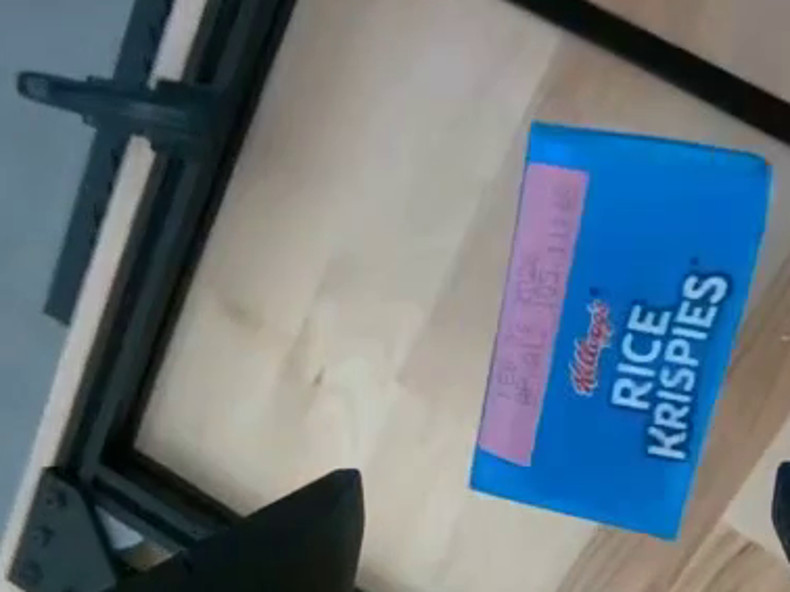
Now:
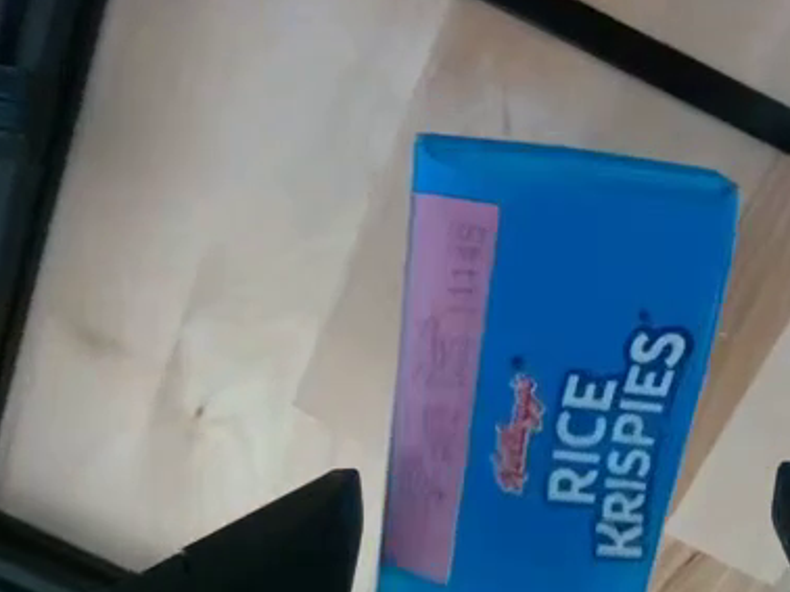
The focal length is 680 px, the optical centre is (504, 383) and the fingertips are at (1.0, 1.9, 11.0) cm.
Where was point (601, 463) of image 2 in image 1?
[655, 377]
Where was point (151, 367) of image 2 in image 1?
[282, 339]
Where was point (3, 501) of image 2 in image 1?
[150, 446]
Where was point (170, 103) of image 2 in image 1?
[323, 120]
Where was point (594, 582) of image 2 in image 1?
[643, 477]
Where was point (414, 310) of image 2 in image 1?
[520, 253]
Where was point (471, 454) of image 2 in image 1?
[554, 361]
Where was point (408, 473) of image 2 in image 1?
[504, 377]
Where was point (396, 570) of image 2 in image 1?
[489, 455]
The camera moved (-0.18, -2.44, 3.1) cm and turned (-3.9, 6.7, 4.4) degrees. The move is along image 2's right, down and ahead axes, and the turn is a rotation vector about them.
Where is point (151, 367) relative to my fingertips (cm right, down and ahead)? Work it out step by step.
In image 1: (282, 339)
Lens distortion: small
With the camera's turn undone = (282, 339) rotated by (3.9, -6.7, -4.4) degrees = (184, 310)
Disparity in y = 310 − 367 = -57 px
Pixels from centre = 310 − 383 = -73 px
Depth = (focal length × move down − pixels from centre × move ahead) ÷ disparity = (680 × (-2.44) − (-73) × 3.1) ÷ (-57) = (-1659.2 − (-226.3)) ÷ (-57) = -1432.9 ÷ (-57) = 25.1 cm
Right of the camera = (x − centre x) × depth ÷ focal length = (151 − 504) × 25.1 ÷ 680 = -13.0 cm
Down from the camera = (y − centre y) × depth ÷ focal length = (367 − 383) × 25.1 ÷ 680 = -0.6 cm
From the fingertips = (right, down, depth) − fingertips = (-13.0, -0.6, 25.1) − (1.0, 1.9, 11.0) = (-14.0, -2.5, 14.1) cm
Between the fingers? no
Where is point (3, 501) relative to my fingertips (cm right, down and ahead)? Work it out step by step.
In image 1: (150, 446)
Lens distortion: small
With the camera's turn undone = (150, 446) rotated by (3.9, -6.7, -4.4) degrees = (49, 434)
Disparity in y = 434 − 501 = -67 px
Pixels from centre = 434 − 383 = 51 px
Depth = (focal length × move down − pixels from centre × move ahead) ÷ disparity = (680 × (-2.44) − 51 × 3.1) ÷ (-67) = (-1659.2 − 158.1) ÷ (-67) = -1817.3 ÷ (-67) = 27.1 cm
Right of the camera ≈ -20.2 cm
Down from the camera ≈ 4.8 cm
From the fingertips = (right, down, depth) − fingertips = (-20.2, 4.8, 27.1) − (1.0, 1.9, 11.0) = (-21.2, 2.9, 16.1) cm
Between the fingers? no
